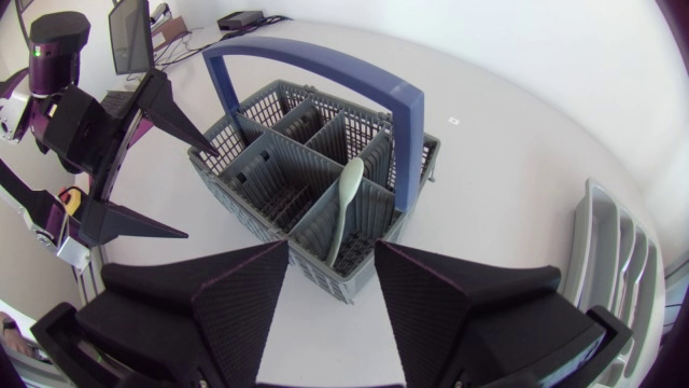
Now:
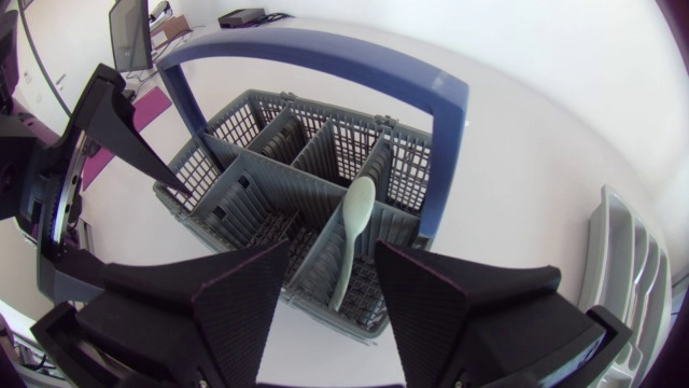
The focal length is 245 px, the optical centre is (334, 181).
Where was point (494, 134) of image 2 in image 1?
[482, 130]
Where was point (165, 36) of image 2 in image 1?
[163, 37]
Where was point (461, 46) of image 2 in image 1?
[452, 48]
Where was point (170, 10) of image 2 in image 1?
[169, 12]
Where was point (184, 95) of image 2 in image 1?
moved
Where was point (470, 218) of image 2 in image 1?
[458, 206]
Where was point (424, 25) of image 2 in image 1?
[417, 27]
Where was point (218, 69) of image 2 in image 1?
hidden
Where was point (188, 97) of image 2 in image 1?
moved
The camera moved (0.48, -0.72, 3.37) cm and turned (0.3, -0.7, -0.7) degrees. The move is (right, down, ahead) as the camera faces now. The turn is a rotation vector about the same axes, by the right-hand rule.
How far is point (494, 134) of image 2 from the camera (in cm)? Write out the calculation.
In image 1: (482, 130)
Lens distortion: too large to triangulate
Depth ≈ 33.1 cm
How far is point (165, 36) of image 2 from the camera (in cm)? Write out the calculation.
In image 1: (163, 37)
Lens distortion: too large to triangulate
Depth ≈ 142.8 cm
